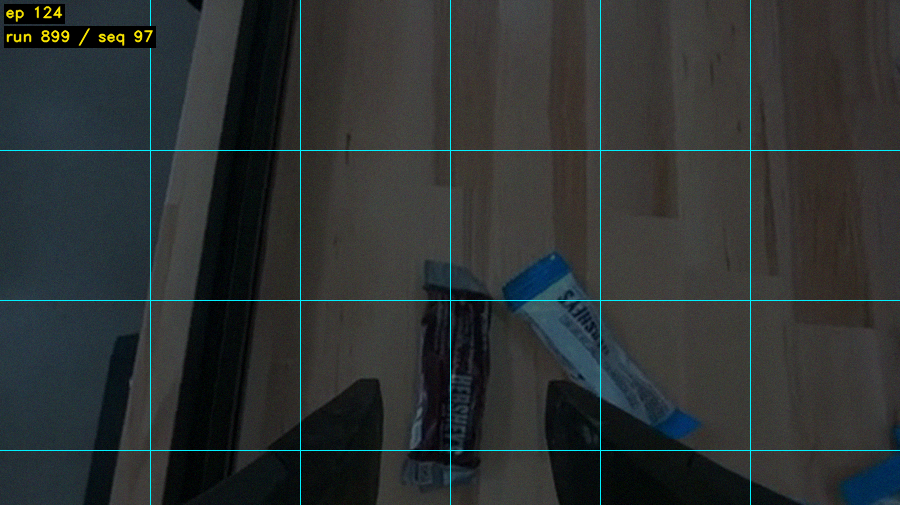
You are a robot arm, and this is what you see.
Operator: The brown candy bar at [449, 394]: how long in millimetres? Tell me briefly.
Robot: Roughly 88 millimeters.
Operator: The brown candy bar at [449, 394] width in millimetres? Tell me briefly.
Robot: I'd put it at 27 millimeters.
